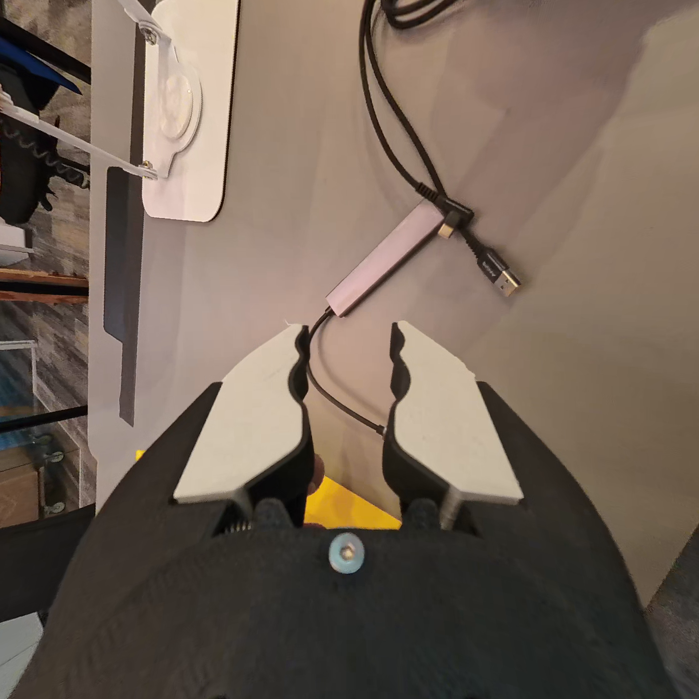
**Question:** Could you estimate how far the grey hub at (x=382, y=257) is from the camera?
**Answer:** 214mm

**Question:** Could you estimate how far the straight USB-A plug at (x=501, y=278) is from the camera?
**Answer:** 177mm

**Question:** Could you estimate how far the spot at (x=657, y=617) is from the camera?
**Answer:** 184mm

**Question:** Could you estimate how far the spot at (x=70, y=165) is from the camera?
**Answer:** 1390mm

**Question:** Could you estimate how far the table at (x=295, y=189) is from the camera?
**Answer:** 259mm

**Question:** Could you estimate how far the spot at (x=590, y=218) is from the camera?
**Answer:** 157mm

**Question:** Measure how far the grey hub at (x=382, y=257) and the straight USB-A plug at (x=501, y=278) are from each other.
**Answer:** 81mm

